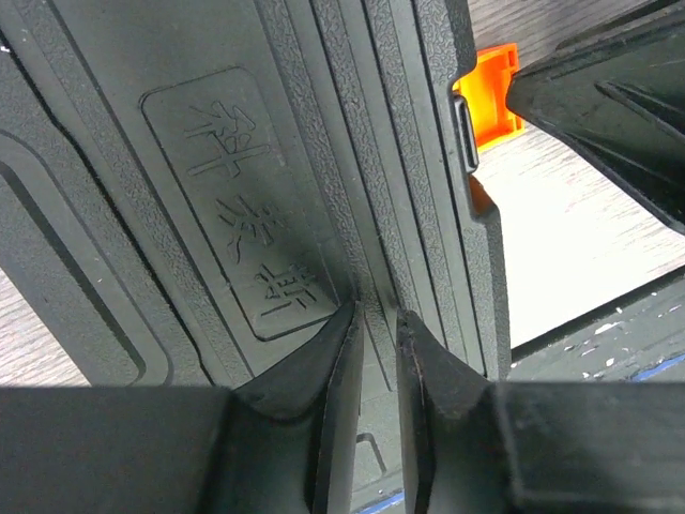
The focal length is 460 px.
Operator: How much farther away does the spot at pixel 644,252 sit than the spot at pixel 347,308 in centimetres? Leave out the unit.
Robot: 10.3
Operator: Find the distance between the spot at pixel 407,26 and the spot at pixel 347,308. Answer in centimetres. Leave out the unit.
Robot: 7.7
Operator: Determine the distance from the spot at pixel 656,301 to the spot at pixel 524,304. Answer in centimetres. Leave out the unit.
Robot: 8.6
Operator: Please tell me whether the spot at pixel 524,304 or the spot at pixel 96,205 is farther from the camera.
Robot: spot at pixel 524,304
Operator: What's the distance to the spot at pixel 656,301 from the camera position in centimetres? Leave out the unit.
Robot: 25.5
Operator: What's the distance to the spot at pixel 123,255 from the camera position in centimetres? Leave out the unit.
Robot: 12.8
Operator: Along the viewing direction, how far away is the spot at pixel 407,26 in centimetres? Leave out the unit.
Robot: 11.3
